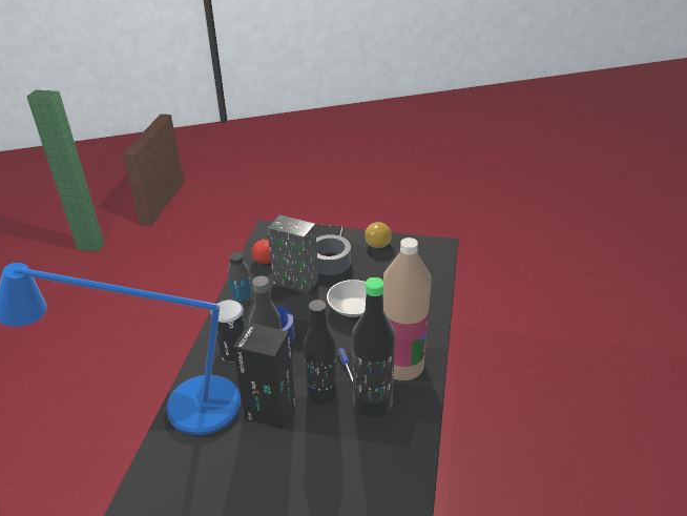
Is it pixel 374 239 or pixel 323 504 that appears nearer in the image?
pixel 323 504

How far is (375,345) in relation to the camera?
112.4cm

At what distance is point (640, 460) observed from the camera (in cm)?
217.8

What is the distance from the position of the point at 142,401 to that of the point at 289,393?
1374 mm

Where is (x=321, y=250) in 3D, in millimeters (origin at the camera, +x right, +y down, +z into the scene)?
(-55, -18, 1640)

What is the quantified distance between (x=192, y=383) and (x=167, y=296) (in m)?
0.271

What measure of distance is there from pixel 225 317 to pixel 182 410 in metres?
0.195

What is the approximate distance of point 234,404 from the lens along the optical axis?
4.082 ft

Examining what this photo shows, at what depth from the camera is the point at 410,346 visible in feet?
4.113

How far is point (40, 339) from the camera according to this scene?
8.729 feet

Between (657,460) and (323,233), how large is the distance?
138.9 cm

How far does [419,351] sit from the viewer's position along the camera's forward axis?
1.276 m

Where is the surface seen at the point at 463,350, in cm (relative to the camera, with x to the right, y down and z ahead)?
(47.4, 36.6, 258.6)

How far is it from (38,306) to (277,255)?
0.546 meters

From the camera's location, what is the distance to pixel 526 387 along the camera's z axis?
2433 mm

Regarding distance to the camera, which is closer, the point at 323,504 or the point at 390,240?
the point at 323,504

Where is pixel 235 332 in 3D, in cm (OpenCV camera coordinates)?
(-21.8, 15.1, 130.7)

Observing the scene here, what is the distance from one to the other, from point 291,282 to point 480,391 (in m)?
1.174

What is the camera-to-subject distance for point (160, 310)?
2797mm

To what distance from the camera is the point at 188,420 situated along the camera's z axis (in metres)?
1.213
